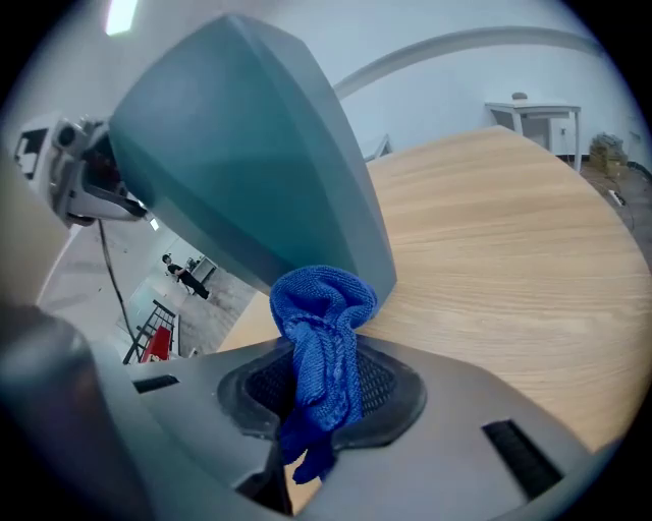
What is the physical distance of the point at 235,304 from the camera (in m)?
2.42

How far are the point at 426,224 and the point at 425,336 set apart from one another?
190mm

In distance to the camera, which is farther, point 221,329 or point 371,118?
point 221,329

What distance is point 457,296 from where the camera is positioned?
15.1 cm

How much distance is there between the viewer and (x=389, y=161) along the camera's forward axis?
0.60 m

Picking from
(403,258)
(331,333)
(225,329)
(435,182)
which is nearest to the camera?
(331,333)

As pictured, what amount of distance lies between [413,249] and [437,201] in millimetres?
138

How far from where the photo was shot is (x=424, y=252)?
211mm

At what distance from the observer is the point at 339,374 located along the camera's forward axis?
6.7 cm

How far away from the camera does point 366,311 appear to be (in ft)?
0.30

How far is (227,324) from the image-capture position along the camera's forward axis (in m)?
2.13

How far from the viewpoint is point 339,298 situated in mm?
95

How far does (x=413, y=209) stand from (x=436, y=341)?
25.8cm

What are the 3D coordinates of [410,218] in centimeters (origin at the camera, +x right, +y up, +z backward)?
(17.2, 8.1, -27.9)

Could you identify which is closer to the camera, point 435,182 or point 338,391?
point 338,391

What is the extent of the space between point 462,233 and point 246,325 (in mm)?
500

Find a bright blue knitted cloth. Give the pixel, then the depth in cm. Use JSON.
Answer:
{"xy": [321, 347], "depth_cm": 7.6}

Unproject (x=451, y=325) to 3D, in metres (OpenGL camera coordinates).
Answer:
(0.145, -0.075, -0.138)
